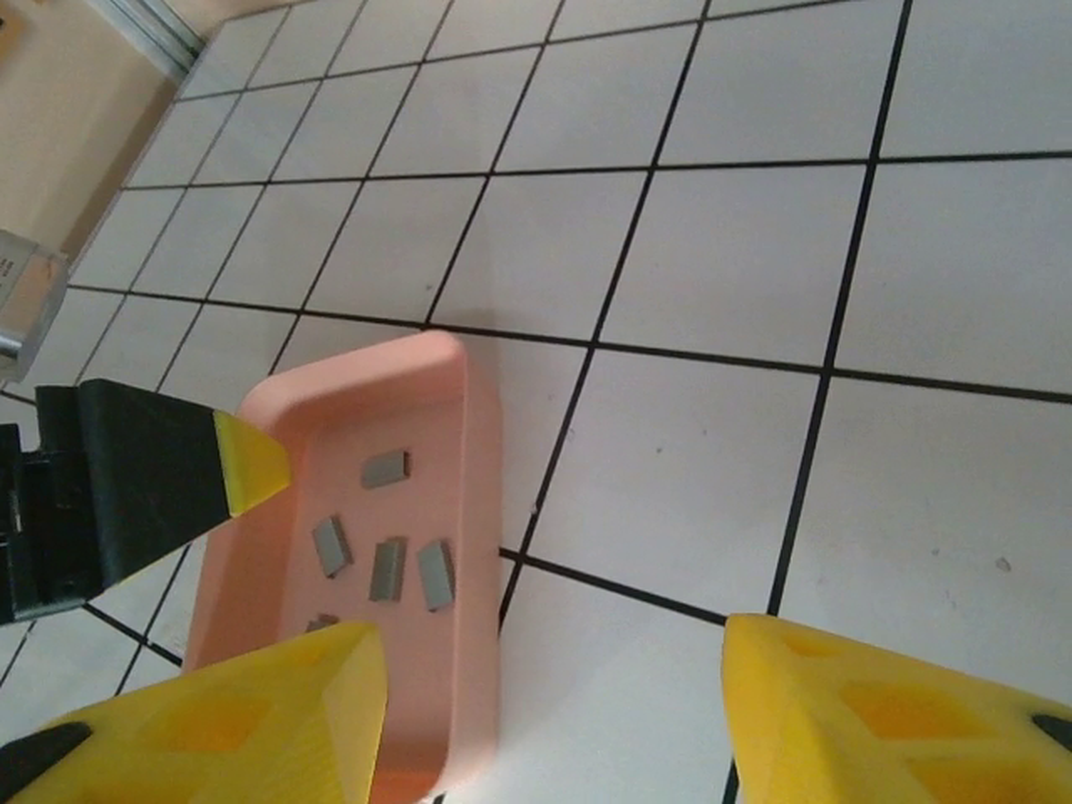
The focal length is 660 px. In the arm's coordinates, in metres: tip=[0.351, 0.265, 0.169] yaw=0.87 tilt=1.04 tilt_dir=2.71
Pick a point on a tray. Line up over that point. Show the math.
Tray: at (469, 503)
Going straight down, the gripper lands at: (744, 726)
Error right in the image: about -0.087 m
Error up in the image: about 0.081 m
Image right, in the arm's axes = (cos(yaw), sin(yaw)) = (cos(0.87), sin(0.87)) = (0.645, 0.764)
Image up, in the arm's axes = (-sin(yaw), cos(yaw)) = (-0.764, 0.645)
Move = error right * image right + error up * image up = -0.087 * (0.645, 0.764) + 0.081 * (-0.764, 0.645) = (-0.118, -0.014) m
Target = tip + move = (0.351, 0.265) + (-0.118, -0.014) = (0.233, 0.251) m
Length of the move = sqrt((-0.118)^2 + (-0.014)^2) = 0.119 m
Lined up before moving (within 0.02 m)? 0.119 >= 0.02, so no
